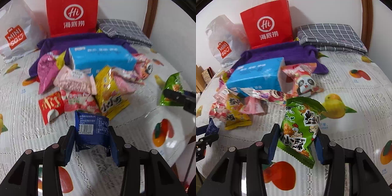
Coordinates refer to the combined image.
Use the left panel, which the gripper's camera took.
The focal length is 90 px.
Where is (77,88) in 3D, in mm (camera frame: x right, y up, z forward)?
(-35, 16, 158)

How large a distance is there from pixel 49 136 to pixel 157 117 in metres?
0.224

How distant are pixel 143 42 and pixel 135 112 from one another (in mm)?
481

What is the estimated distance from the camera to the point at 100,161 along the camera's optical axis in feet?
0.395

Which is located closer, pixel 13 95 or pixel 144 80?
pixel 13 95

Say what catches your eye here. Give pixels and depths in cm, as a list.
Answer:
- blue packet (92,130): 10.2 cm

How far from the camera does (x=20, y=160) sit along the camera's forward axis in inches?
1.56

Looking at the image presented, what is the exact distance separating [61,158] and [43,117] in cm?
10.7

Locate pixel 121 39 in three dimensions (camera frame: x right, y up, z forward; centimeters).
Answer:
(10.9, 26.7, 34.9)

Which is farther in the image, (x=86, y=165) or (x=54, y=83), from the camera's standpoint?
(x=54, y=83)

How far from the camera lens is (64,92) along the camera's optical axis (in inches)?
5.98

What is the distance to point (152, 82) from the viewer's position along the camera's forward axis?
0.815ft

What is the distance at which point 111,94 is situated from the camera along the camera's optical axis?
0.499ft

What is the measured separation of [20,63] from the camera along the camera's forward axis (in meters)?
0.256

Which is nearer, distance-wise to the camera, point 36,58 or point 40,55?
point 40,55

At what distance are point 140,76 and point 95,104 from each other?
164mm

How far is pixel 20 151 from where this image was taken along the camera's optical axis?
0.334 feet

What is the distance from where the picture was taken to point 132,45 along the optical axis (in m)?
0.421
